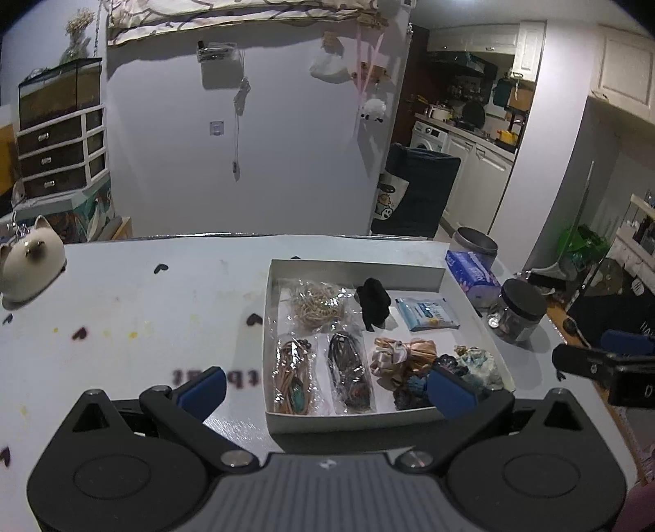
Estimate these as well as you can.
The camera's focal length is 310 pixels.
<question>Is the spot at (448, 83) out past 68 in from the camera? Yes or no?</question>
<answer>yes</answer>
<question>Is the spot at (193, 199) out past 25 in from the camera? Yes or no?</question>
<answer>yes</answer>
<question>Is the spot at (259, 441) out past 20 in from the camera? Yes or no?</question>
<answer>no</answer>
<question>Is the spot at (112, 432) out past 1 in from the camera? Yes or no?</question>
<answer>yes</answer>
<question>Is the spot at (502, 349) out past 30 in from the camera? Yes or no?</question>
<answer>no</answer>
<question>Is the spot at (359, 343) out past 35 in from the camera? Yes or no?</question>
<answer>no</answer>
